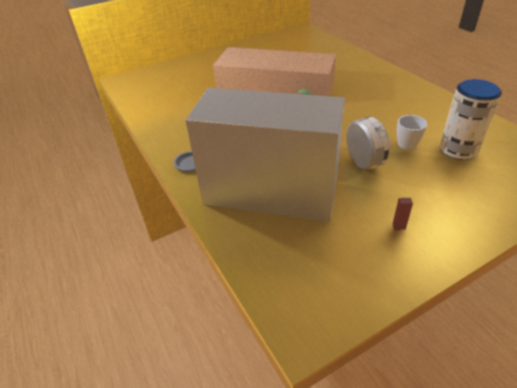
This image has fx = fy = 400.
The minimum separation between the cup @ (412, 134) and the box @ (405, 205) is 183mm.
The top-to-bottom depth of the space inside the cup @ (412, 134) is 44mm.
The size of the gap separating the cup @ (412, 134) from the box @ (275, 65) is 177mm.
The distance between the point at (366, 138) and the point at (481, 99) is 181mm.
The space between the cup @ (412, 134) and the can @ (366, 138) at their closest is 59mm.
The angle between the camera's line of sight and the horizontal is 42°.
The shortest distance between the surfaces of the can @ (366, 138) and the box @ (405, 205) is 103mm.
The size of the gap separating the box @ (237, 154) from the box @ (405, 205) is 90mm.
